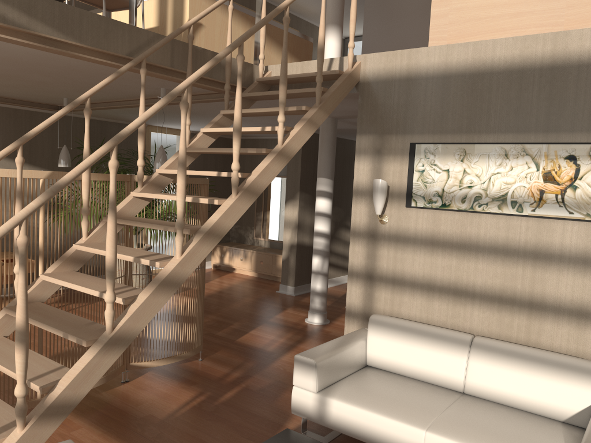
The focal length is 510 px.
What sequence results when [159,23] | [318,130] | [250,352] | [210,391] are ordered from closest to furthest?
[210,391]
[250,352]
[159,23]
[318,130]

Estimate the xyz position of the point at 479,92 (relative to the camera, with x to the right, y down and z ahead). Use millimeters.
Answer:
(1285, -899, 3566)

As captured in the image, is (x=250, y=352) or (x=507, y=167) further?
(x=250, y=352)

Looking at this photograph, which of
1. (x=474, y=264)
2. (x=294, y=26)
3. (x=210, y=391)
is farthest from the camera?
(x=294, y=26)

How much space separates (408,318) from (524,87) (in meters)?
1.84

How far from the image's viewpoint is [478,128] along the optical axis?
3.58 metres

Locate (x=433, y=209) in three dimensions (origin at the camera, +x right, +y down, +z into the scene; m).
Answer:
(1.02, -0.09, 3.77)

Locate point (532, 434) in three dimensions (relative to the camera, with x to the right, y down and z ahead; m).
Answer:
(1.25, 1.12, 2.69)

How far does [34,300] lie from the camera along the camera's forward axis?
3104mm

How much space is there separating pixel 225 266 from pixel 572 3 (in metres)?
6.73

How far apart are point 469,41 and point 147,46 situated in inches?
93.5

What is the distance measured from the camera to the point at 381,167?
13.2 ft

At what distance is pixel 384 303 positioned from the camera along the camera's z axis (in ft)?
13.3

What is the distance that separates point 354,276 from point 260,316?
2.30 m

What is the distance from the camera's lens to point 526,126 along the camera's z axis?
3397mm

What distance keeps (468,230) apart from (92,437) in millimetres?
2847

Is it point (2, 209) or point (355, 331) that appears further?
point (2, 209)

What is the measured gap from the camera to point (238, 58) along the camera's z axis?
304 cm

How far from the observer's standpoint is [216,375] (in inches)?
169

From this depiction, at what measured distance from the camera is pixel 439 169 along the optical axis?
3.74 meters

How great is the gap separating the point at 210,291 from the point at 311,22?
261 inches

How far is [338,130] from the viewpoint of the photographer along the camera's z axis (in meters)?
7.26
